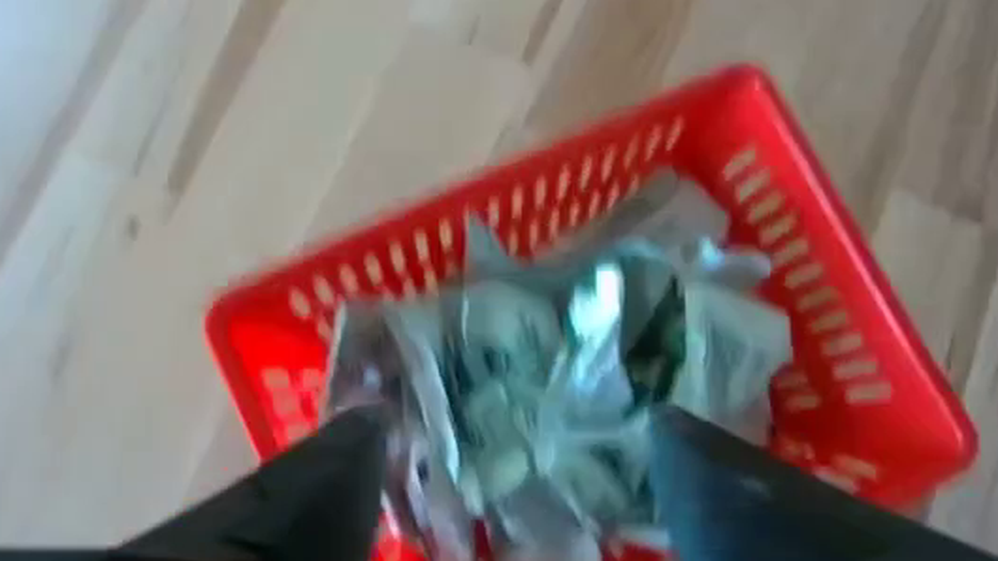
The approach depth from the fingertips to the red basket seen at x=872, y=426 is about 38 mm.
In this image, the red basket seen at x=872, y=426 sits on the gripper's right.
